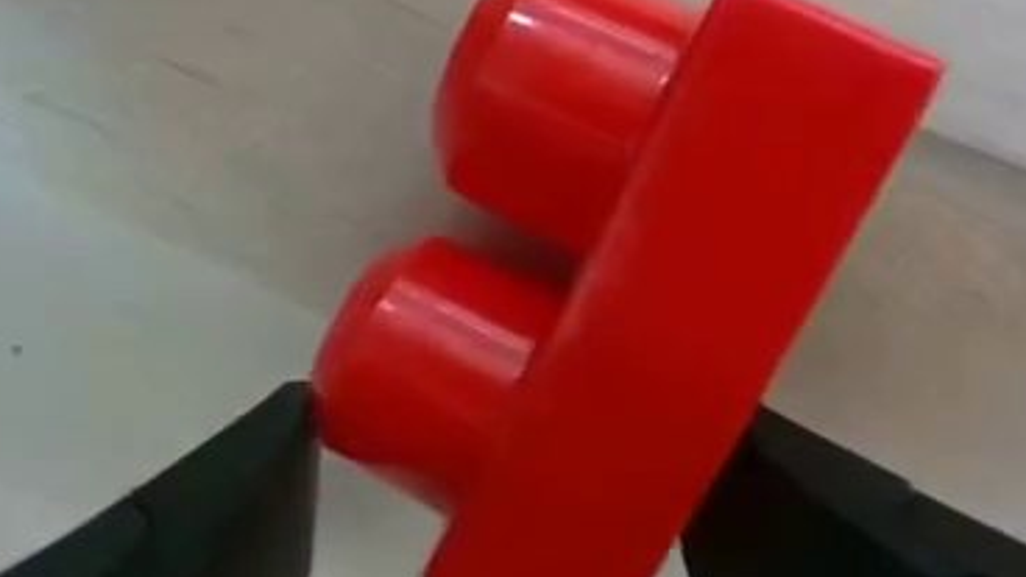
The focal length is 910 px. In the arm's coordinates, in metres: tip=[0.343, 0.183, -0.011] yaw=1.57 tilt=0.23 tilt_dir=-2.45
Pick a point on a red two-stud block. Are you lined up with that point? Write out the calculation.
Red two-stud block: pixel (639, 308)
Spot straight below the gripper: (492, 413)
Offset right in the image ≈ 0.014 m
Offset up in the image ≈ 0.019 m
Image right, in the arm's axes = (cos(yaw), sin(yaw)) = (cos(1.57), sin(1.57)) = (0.001, 1.000)
Image up, in the arm's axes = (-sin(yaw), cos(yaw)) = (-1.000, 0.001)
Move = offset right × image right + offset up × image up = 0.014 × (0.001, 1.000) + 0.019 × (-1.000, 0.001) = (-0.019, 0.014) m
Target = tip + move = (0.343, 0.183) + (-0.019, 0.014) = (0.324, 0.197) m
Distance to move = √((-0.019)² + 0.014²) = 0.024 m
Lined up (within 0.02 m)? 0.024 ≥ 0.02, so no
